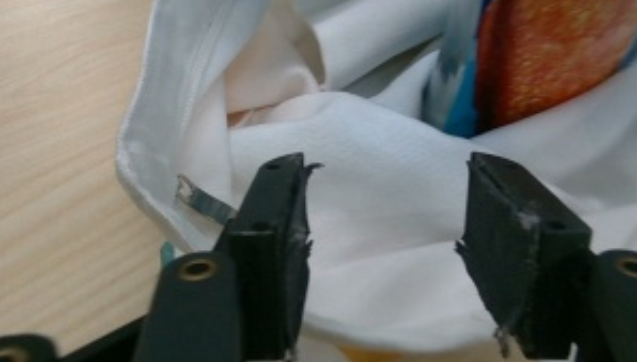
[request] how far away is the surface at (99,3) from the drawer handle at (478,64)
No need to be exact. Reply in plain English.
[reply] I can't spot any drawer handle.
[request] Find any pouch. Give the pixel, then the depth in centimetres.
[reply] (584,9), 13 centimetres
